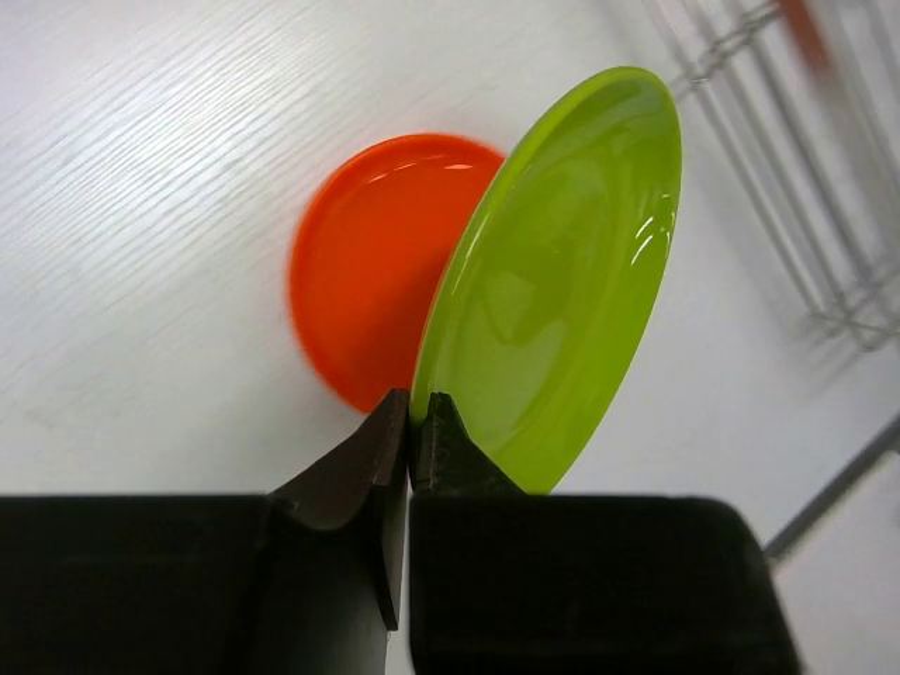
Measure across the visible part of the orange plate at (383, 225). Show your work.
True size ~ 13.2 cm
Edges: (324, 379), (424, 134)
Apparent size = sqrt((424 - 324)**2 + (379 - 134)**2) = 265 px
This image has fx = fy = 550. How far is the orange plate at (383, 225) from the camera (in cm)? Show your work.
Distance from the camera = focal length * true size / apparent size = 550 * 13.2 / 265 = 27.4 cm
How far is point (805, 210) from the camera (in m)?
0.37
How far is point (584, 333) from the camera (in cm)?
21.1
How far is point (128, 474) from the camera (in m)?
0.27
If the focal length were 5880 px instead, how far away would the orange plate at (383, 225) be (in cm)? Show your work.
Distance from the camera = focal length * true size / apparent size = 5880 * 13.2 / 265 = 292.9 cm
